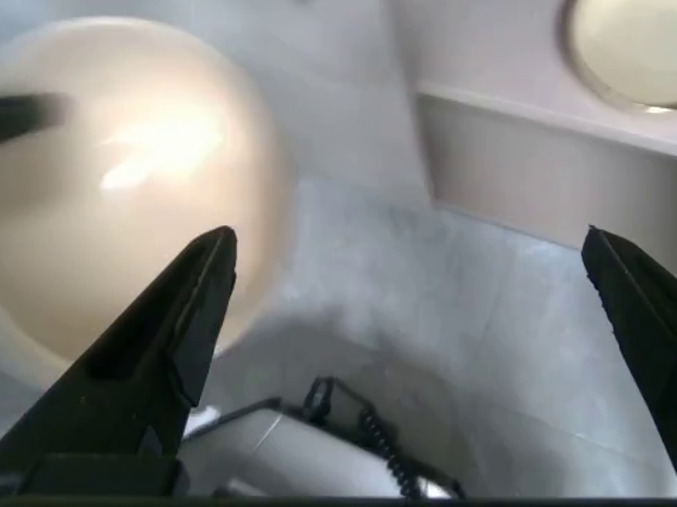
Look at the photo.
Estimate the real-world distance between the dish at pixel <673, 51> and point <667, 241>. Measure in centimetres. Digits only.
33.1
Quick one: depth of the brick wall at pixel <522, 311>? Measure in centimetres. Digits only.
brick wall not found
